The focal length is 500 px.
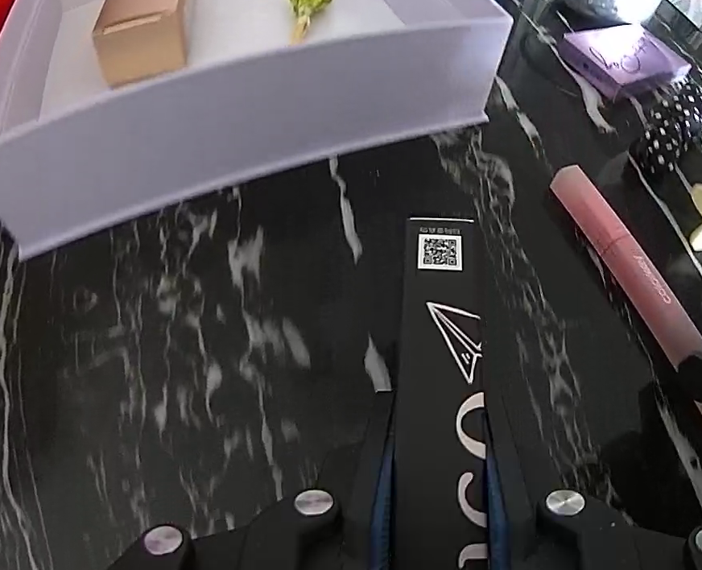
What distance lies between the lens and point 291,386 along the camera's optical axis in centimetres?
15.8

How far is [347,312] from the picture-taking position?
0.172 m

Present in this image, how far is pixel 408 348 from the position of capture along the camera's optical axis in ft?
0.355

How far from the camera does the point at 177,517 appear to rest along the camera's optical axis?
13.5 cm

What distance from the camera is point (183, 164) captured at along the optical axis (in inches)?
7.11

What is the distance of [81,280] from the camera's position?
0.174m

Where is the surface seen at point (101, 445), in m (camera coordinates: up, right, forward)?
(-0.052, -0.085, 0.144)

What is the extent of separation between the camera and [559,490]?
0.255 ft

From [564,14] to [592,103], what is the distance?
11.0cm

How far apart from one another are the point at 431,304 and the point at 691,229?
0.562 feet

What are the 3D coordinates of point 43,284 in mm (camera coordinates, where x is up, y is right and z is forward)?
(0, -126, 173)

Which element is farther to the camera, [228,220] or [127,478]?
[228,220]

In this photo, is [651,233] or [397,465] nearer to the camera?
[397,465]

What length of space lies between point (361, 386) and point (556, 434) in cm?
6.8

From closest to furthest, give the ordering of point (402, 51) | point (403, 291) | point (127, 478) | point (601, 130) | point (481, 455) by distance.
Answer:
point (481, 455)
point (403, 291)
point (127, 478)
point (402, 51)
point (601, 130)

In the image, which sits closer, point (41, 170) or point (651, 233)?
point (41, 170)

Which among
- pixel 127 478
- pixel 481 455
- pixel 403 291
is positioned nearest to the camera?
pixel 481 455

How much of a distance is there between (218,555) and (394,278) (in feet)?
0.400

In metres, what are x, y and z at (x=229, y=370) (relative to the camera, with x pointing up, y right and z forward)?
(-0.028, -0.041, 0.160)

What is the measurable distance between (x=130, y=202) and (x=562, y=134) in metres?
0.204

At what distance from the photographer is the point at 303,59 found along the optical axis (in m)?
0.161

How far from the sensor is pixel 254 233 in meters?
0.187

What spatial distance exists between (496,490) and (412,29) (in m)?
0.157
